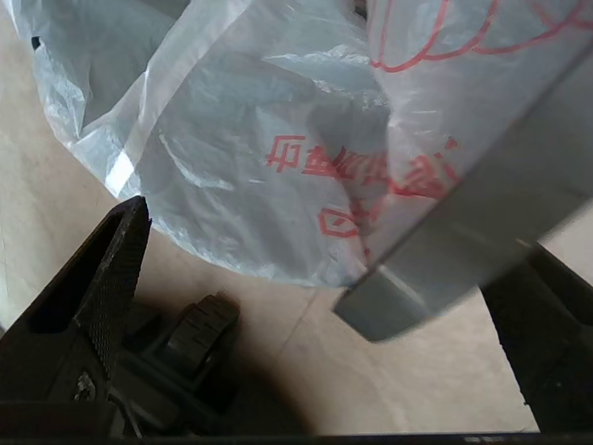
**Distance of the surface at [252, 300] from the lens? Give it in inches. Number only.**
23.2

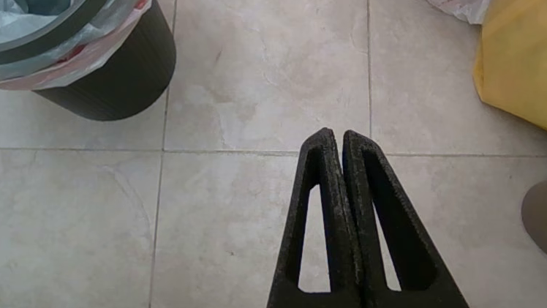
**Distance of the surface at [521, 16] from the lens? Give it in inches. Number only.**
22.1

